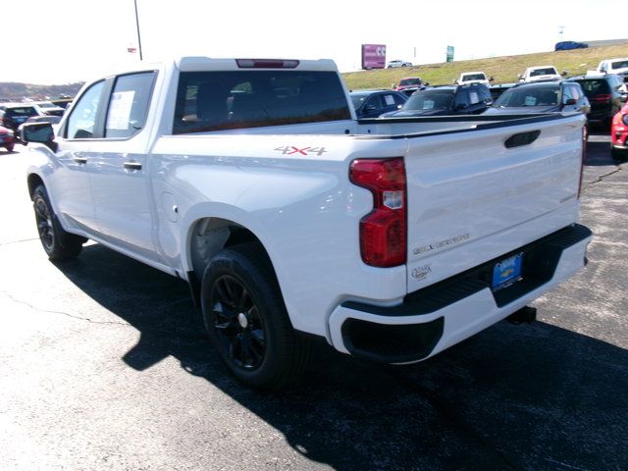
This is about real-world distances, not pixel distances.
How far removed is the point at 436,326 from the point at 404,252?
383 millimetres

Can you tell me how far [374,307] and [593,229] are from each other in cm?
523

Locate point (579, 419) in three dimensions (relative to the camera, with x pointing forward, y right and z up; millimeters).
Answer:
(2955, 1448, -1004)

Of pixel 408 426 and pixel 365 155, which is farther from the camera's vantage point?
pixel 408 426

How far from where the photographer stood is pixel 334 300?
2.62 m

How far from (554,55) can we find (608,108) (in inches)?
1747

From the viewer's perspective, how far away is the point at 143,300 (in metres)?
4.98

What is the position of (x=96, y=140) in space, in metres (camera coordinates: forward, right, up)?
(4.57, -1.84, 0.80)

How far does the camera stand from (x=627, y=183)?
935cm

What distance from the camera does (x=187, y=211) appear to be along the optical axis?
3453 millimetres

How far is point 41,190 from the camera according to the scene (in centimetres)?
598

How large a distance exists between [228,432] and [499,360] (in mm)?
1867

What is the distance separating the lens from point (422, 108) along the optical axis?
14.0m

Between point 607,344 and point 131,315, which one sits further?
point 131,315

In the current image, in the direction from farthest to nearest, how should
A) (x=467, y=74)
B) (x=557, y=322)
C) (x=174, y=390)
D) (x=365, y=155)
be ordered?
1. (x=467, y=74)
2. (x=557, y=322)
3. (x=174, y=390)
4. (x=365, y=155)

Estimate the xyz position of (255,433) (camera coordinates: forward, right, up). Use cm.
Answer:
(298, -32, -109)

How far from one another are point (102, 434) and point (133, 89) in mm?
2574

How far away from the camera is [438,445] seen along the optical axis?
9.15 ft

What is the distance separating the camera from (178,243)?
3729mm

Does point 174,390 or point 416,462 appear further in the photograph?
point 174,390

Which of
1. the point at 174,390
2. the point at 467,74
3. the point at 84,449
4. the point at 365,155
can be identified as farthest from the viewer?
the point at 467,74

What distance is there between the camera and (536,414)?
302 centimetres

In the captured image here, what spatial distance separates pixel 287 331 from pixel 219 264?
624mm
